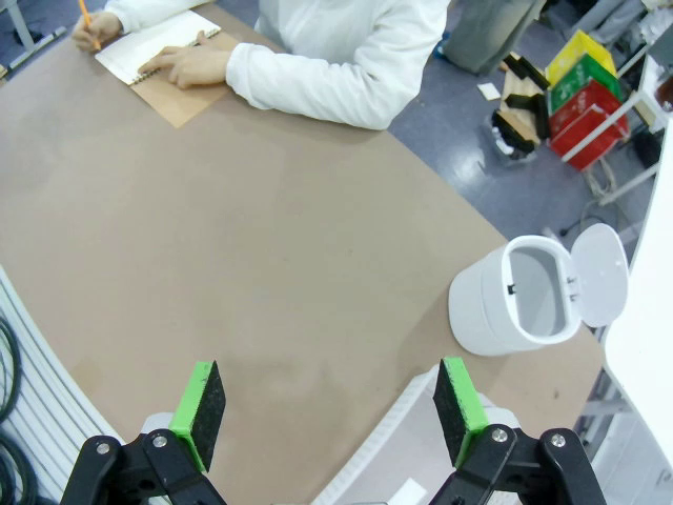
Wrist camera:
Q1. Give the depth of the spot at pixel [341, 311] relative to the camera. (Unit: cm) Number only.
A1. 49.3

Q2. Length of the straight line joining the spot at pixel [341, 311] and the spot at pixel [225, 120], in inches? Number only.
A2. 13.3

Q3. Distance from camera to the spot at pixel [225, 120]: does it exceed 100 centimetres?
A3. no

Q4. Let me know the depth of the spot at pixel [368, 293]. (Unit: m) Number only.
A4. 0.509

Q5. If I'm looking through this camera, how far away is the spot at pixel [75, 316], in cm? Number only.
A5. 41.8

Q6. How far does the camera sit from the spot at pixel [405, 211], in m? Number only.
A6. 0.558

